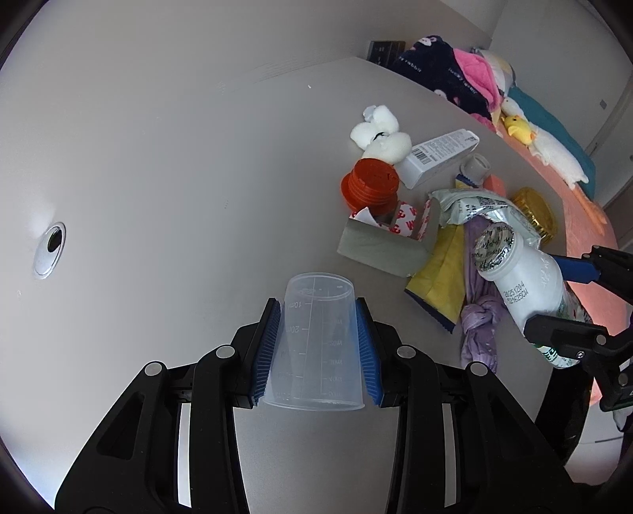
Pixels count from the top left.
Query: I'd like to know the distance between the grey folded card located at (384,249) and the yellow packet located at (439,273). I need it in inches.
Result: 2.0 inches
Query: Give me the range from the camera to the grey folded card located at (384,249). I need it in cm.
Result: 14.8 centimetres
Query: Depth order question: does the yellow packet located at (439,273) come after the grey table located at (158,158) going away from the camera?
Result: no
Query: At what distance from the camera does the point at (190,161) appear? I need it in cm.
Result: 19.8 centimetres
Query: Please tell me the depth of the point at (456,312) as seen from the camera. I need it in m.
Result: 0.153 metres
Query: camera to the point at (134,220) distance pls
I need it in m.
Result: 0.163 metres
